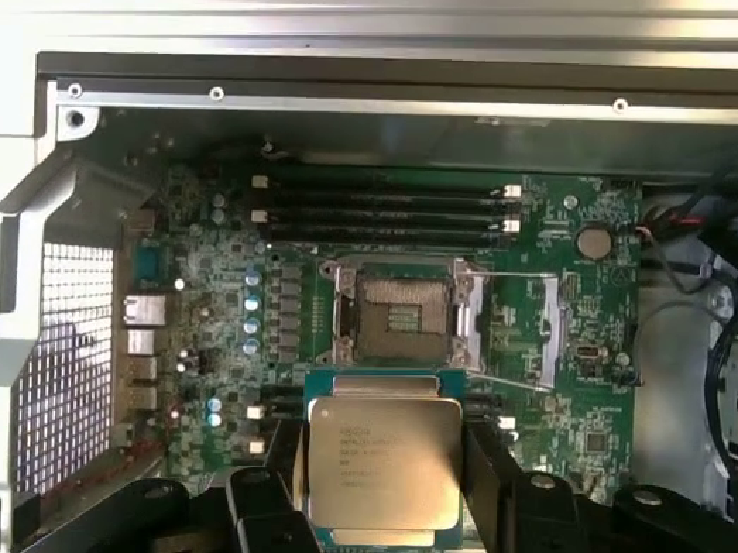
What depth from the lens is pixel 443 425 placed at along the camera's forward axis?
143 mm

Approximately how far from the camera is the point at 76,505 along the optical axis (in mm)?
253

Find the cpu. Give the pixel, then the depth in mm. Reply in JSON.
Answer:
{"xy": [384, 464], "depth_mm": 141}

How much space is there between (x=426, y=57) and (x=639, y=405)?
0.852 feet

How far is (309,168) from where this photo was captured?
34.1 cm

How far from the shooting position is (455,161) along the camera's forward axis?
0.33 metres

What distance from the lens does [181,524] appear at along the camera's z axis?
0.10 metres

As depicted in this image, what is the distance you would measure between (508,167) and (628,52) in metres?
0.11

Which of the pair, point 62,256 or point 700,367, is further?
point 700,367

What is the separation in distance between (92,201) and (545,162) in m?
0.24

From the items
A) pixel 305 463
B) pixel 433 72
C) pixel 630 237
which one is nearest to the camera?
pixel 305 463

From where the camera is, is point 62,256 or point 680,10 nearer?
point 62,256

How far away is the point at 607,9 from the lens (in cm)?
35.5

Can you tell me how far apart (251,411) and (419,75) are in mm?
215

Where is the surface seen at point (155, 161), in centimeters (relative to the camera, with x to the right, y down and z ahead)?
(-11.3, -6.1, 28.9)

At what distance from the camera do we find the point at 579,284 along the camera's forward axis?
0.35m

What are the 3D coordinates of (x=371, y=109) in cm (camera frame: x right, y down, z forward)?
(0.1, -5.8, 19.3)

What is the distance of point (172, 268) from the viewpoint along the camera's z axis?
339 mm
